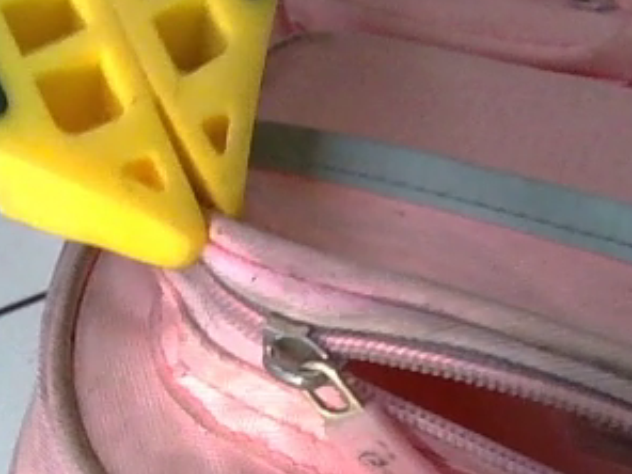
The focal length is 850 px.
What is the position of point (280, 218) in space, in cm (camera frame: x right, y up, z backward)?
(-0.6, 0.3, -15.1)

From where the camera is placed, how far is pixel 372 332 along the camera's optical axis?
0.124m

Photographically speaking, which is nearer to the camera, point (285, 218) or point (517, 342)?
point (517, 342)

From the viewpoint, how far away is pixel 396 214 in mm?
154

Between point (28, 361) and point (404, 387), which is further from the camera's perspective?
point (28, 361)

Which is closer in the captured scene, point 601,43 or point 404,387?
point 404,387

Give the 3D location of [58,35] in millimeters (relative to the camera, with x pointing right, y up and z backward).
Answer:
(-39, 31, -128)

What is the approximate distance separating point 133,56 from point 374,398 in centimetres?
6.2

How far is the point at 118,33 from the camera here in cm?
12.3

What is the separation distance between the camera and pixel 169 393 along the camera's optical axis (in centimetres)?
14.6

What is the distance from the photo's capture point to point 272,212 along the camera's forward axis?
0.500 feet

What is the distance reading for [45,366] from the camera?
154 mm

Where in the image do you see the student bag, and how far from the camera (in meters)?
(545, 265), 0.147 meters

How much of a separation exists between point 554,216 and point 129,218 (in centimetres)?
7.5

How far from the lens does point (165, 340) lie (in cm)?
14.6

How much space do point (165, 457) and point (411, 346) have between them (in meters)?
0.048

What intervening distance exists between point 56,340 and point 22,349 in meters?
0.154

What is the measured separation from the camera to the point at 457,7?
25.2cm
